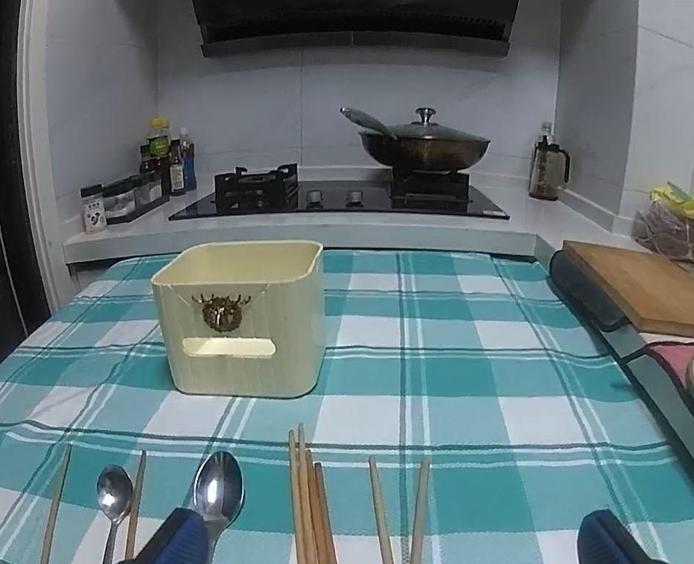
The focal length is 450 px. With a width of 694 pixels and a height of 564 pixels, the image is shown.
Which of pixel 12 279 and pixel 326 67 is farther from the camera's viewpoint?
pixel 326 67

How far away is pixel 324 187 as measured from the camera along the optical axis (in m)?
1.226

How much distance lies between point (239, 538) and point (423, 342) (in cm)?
33.1

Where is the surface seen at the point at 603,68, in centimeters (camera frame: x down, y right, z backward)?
(-58.5, 61.4, -91.5)

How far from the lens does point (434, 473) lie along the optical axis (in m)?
0.334

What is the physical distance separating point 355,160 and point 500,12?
2.106 feet

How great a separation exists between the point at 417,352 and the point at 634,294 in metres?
0.294

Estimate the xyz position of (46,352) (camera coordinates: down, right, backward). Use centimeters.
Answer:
(7.6, -44.7, -55.0)

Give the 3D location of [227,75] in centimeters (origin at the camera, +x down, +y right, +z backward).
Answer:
(-67.7, -38.7, -130.0)

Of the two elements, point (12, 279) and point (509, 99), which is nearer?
point (12, 279)

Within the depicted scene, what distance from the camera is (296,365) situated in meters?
0.427

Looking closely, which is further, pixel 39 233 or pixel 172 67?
pixel 172 67

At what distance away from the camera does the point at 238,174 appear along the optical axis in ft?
3.923

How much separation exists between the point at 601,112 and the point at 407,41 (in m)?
0.581

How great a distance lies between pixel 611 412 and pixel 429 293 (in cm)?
33.9

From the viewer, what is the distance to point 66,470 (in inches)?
13.17

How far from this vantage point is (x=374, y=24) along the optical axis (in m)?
1.131

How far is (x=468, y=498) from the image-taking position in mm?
305

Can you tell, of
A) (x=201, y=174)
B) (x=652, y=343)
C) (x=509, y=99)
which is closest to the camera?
(x=652, y=343)

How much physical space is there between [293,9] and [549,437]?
1.214m

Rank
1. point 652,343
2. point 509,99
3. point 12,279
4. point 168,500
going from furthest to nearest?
point 509,99 → point 12,279 → point 652,343 → point 168,500

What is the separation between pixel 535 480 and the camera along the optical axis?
31.7cm

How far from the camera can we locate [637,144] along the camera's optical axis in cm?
81.8
